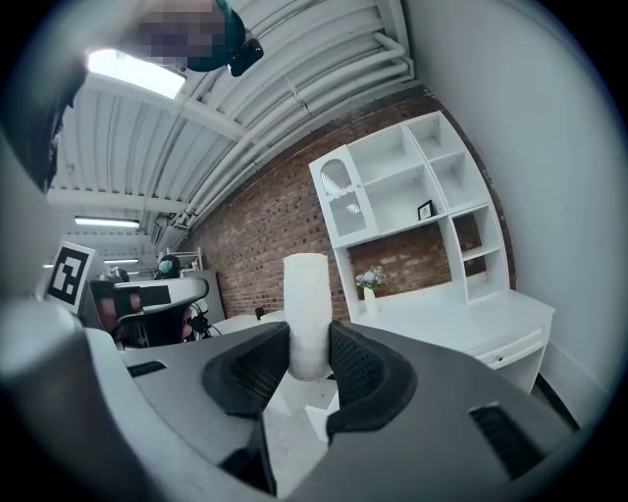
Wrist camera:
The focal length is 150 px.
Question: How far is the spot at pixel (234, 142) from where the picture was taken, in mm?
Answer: It's 1480 millimeters away.

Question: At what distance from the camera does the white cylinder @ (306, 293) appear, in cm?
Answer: It's 10.3 centimeters away.

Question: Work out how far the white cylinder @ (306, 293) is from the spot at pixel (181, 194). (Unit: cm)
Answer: Roughly 301.5 centimeters.

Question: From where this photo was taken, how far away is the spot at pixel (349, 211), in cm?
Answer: About 86.3 centimeters from the camera.

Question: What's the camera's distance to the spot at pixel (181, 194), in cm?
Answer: It's 194.4 centimeters away.

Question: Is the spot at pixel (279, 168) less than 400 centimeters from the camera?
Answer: yes

